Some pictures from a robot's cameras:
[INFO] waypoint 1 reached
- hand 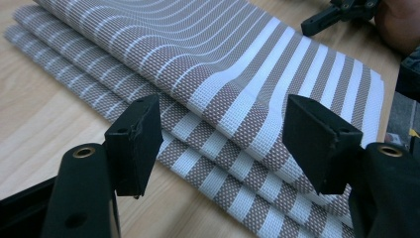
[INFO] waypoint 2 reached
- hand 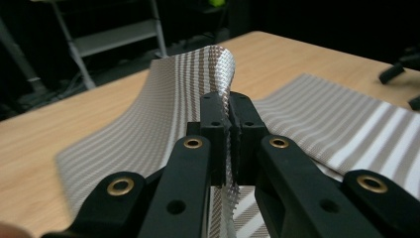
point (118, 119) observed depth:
36.2 centimetres.
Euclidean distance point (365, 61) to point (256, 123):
56.2 centimetres.
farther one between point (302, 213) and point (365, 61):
Point (365, 61).
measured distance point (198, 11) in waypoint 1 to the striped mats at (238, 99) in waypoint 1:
15.6 centimetres.
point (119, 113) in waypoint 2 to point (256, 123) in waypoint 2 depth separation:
29.7 centimetres.
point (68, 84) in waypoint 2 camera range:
191.0 centimetres.
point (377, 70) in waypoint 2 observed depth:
46.4 centimetres.
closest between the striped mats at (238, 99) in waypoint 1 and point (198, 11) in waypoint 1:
The striped mats at (238, 99) in waypoint 1.
